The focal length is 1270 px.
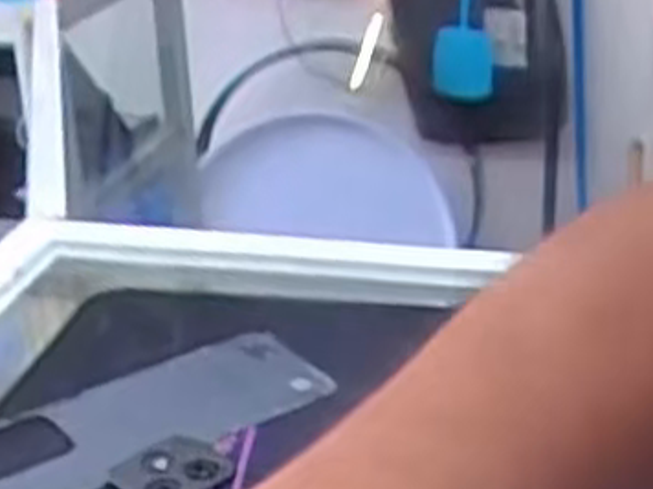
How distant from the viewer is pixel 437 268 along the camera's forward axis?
0.708m

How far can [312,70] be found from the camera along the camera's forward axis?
2.208m

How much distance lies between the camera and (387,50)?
218.3 centimetres

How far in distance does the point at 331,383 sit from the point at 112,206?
55.59 inches

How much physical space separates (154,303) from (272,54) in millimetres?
1556

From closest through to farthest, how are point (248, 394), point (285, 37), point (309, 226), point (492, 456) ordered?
point (492, 456), point (248, 394), point (285, 37), point (309, 226)

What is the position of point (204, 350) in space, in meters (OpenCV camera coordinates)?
(-0.060, 0.052, 0.629)

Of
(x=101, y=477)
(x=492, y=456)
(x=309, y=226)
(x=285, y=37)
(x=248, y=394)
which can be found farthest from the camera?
(x=309, y=226)

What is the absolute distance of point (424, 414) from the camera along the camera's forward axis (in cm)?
27.4

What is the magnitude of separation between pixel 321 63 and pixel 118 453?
1.685m

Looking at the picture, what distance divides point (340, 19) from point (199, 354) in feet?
4.916

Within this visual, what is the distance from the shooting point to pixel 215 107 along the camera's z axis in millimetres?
2277

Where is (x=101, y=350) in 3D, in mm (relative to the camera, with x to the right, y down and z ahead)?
(-114, 54, 657)

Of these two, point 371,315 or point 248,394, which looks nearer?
point 248,394

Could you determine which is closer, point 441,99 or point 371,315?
point 371,315

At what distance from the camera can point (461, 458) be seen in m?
0.264

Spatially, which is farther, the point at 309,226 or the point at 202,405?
the point at 309,226

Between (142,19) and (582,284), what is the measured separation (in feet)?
3.824

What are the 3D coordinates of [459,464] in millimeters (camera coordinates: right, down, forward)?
(28, 46, 263)

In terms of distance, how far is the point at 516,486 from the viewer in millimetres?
264

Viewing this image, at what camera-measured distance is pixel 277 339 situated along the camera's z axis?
2.076 ft

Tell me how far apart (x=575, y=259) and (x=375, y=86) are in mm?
2019

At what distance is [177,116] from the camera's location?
1.630 meters
